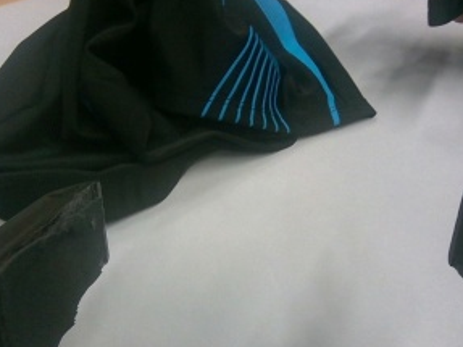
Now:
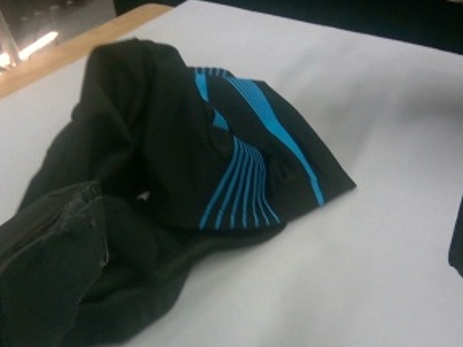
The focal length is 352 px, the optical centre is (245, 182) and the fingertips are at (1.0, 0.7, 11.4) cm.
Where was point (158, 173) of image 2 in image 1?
[162, 45]
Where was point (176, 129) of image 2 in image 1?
[186, 2]
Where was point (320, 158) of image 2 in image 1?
[339, 81]
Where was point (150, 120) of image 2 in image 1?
out of view
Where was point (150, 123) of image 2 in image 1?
out of view
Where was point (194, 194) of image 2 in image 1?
[199, 76]
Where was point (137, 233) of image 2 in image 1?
[130, 105]
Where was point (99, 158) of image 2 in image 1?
[98, 24]
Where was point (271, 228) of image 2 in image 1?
[280, 137]
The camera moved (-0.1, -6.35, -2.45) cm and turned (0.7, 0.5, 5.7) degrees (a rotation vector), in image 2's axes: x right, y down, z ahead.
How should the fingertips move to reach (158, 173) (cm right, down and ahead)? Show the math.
In image 1: (162, 45)
Lens distortion: small
With the camera's turn undone = (162, 45) rotated by (-0.7, -0.5, -5.7) degrees = (146, 59)
Parallax in y = 59 - 173 = -114 px
Pixels from centre = 59 - 182 = -123 px
Depth = (focal length × move down - pixels from centre × move ahead) / parallax = (352 × (-6.35) - (-123) × (-2.45)) / (-114) = (-2235.2 - 301.35) / (-114) = -2536.55 / (-114) = 22.3 cm
Right of the camera = (x - centre x) × depth / focal length = (158 - 245) × 22.3 / 352 = -5.5 cm
Down from the camera = (y - centre y) × depth / focal length = (173 - 182) × 22.3 / 352 = -0.6 cm
Offset = (right, down, depth) - fingertips = (-5.5, -0.6, 22.3) - (1.0, 0.7, 11.4) = (-6.5, -1.3, 10.9) cm
Between the fingers? no
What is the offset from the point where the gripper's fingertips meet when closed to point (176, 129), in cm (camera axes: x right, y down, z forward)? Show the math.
In image 1: (186, 2)
Lens distortion: small
With the camera's turn undone = (186, 2) rotated by (-0.7, -0.5, -5.7) degrees = (166, 14)
Parallax in y = 14 - 129 = -115 px
Pixels from centre = 14 - 182 = -168 px
Depth = (focal length × move down - pixels from centre × move ahead) / parallax = (352 × (-6.35) - (-168) × (-2.45)) / (-115) = (-2235.2 - 411.6) / (-115) = -2646.8 / (-115) = 23.0 cm
Right of the camera = (x - centre x) × depth / focal length = (176 - 245) × 23.0 / 352 = -4.5 cm
Down from the camera = (y - centre y) × depth / focal length = (129 - 182) × 23.0 / 352 = -3.5 cm
Offset = (right, down, depth) - fingertips = (-4.5, -3.5, 23.0) - (1.0, 0.7, 11.4) = (-5.5, -4.2, 11.6) cm
Between the fingers? no
